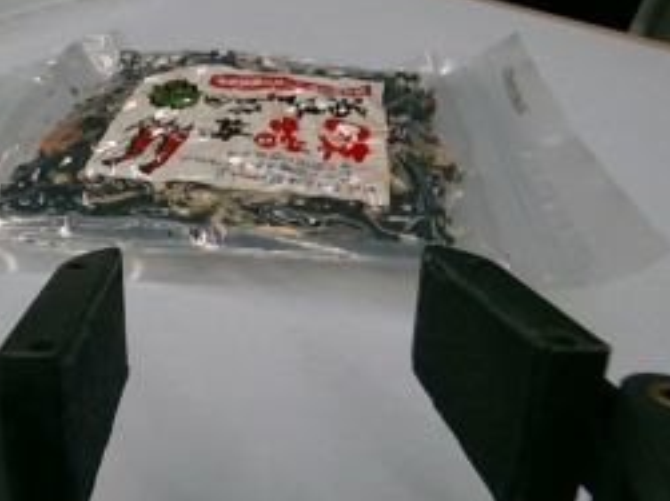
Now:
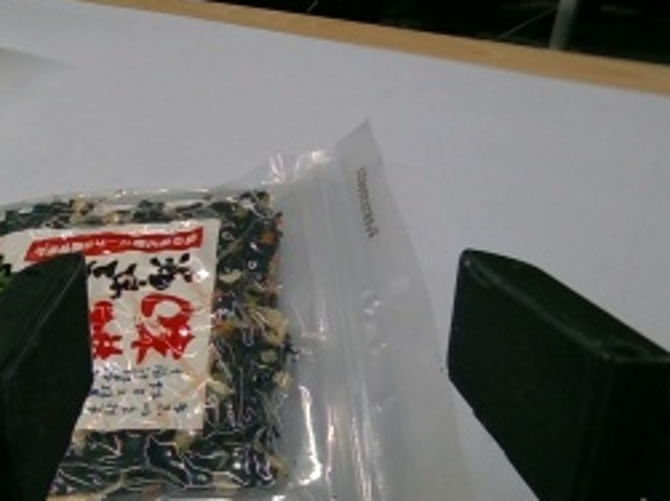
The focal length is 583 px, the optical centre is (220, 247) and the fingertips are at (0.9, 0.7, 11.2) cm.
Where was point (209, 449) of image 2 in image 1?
[396, 217]
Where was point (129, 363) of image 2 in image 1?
[317, 159]
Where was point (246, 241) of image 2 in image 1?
[409, 100]
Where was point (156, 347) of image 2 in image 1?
[339, 152]
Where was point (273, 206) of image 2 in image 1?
[425, 85]
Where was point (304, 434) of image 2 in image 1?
[476, 220]
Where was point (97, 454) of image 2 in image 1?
[302, 208]
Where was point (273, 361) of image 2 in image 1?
[442, 176]
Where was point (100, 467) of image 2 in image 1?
[305, 215]
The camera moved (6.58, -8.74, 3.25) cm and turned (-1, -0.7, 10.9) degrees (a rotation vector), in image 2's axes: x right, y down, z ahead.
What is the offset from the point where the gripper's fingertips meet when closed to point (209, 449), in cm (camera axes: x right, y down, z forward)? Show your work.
Match in image 1: (396, 217)
Lens distortion: small
With the camera's turn undone = (396, 217) rotated by (1, 0.7, -10.9) degrees = (394, 173)
Disparity in y = 173 - 449 = -276 px
Pixels from centre = 173 - 247 = -74 px
Depth = (focal length * move down - pixels from centre * move ahead) / disparity = (583 * (-8.74) - (-74) * 3.25) / (-276) = (-5095.42 - (-240.5)) / (-276) = -4854.92 / (-276) = 17.6 cm
Right of the camera = (x - centre x) * depth / focal length = (209 - 220) * 17.6 / 583 = -0.3 cm
Down from the camera = (y - centre y) * depth / focal length = (449 - 247) * 17.6 / 583 = 6.1 cm
From the fingertips = (right, down, depth) - fingertips = (-0.3, 6.1, 17.6) - (0.9, 0.7, 11.2) = (-1.2, 5.4, 6.4) cm
If I closed now, would that point be between the fingertips? no
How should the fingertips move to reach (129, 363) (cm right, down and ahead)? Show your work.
Match in image 1: (317, 159)
Lens distortion: small
With the camera's turn undone = (317, 159) rotated by (1, 0.7, -10.9) degrees = (305, 131)
Disparity in y = 131 - 363 = -232 px
Pixels from centre = 131 - 247 = -116 px
Depth = (focal length * move down - pixels from centre * move ahead) / disparity = (583 * (-8.74) - (-116) * 3.25) / (-232) = (-5095.42 - (-377)) / (-232) = -4718.42 / (-232) = 20.3 cm
Right of the camera = (x - centre x) * depth / focal length = (129 - 220) * 20.3 / 583 = -3.2 cm
Down from the camera = (y - centre y) * depth / focal length = (363 - 247) * 20.3 / 583 = 4.0 cm
From the fingertips = (right, down, depth) - fingertips = (-3.2, 4.0, 20.3) - (0.9, 0.7, 11.2) = (-4.1, 3.3, 9.1) cm
If I closed now, would that point be between the fingertips? no
